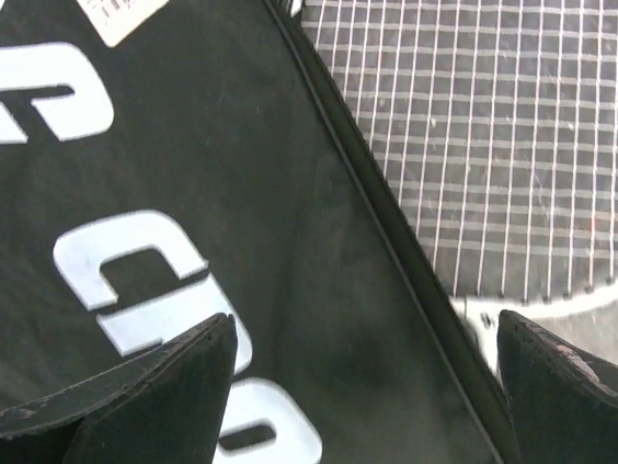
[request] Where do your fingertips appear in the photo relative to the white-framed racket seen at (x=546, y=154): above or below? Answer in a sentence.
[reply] In the photo, the fingertips are below the white-framed racket seen at (x=546, y=154).
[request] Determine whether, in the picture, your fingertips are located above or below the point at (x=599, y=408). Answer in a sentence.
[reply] In the picture, the fingertips are above the point at (x=599, y=408).
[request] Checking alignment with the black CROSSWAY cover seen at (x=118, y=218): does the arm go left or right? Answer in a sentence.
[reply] Relative to my fingers, the black CROSSWAY cover seen at (x=118, y=218) is on my left.
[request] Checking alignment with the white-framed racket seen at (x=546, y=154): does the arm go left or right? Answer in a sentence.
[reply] Relative to my fingers, the white-framed racket seen at (x=546, y=154) is on my right.
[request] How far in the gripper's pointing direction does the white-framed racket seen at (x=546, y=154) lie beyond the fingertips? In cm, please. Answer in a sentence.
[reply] The axial distance from the jaws to the white-framed racket seen at (x=546, y=154) is 9 centimeters.
